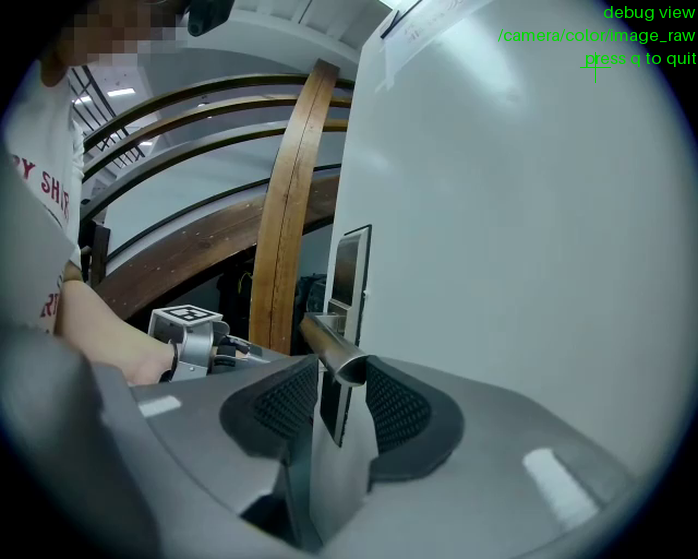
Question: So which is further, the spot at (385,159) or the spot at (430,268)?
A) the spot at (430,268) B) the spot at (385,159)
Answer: B

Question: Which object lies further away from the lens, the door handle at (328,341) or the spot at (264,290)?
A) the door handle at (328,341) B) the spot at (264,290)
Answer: B

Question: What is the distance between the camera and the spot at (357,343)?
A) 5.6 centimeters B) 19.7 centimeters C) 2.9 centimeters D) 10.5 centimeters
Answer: B

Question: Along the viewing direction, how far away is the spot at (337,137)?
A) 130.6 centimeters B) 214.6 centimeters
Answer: B

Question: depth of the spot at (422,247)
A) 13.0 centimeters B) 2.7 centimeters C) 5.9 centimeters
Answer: A

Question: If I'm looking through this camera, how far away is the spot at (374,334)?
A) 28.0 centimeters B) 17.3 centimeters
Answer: B

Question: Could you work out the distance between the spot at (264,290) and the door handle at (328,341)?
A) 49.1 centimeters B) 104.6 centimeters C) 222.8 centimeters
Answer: A

